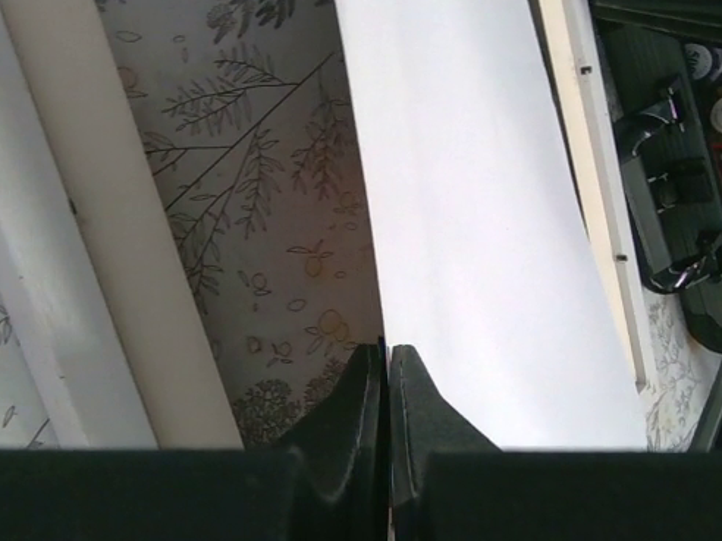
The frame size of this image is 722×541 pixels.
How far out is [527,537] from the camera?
31 mm

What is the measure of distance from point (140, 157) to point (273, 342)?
0.082 meters

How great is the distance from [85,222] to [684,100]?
15.07 inches

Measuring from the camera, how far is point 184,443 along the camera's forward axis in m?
0.218

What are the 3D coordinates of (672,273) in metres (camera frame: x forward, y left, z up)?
(0.443, -0.227, -0.002)

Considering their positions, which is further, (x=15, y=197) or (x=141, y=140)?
(x=141, y=140)

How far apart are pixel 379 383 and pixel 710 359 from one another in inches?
21.46

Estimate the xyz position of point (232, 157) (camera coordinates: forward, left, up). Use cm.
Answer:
(23.5, 4.7, 4.1)

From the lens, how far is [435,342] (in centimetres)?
18.1

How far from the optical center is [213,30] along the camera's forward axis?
0.762ft

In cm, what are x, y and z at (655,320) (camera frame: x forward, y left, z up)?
(47.6, -22.9, -3.9)

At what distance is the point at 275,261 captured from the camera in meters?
0.245

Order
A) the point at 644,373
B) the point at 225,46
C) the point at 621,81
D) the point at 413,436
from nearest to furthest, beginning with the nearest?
1. the point at 413,436
2. the point at 225,46
3. the point at 644,373
4. the point at 621,81

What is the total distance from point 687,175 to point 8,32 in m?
0.413

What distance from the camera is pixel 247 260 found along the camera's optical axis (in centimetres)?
23.7

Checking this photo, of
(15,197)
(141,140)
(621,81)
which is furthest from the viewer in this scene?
(621,81)

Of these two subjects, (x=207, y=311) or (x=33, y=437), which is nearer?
(x=33, y=437)

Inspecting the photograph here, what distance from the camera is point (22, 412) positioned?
18.6 centimetres

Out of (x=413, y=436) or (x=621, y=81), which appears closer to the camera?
(x=413, y=436)

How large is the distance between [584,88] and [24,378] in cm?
32.5

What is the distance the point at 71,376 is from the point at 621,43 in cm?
39.7

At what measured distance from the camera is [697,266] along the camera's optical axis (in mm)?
447

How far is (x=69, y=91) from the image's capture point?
195 mm
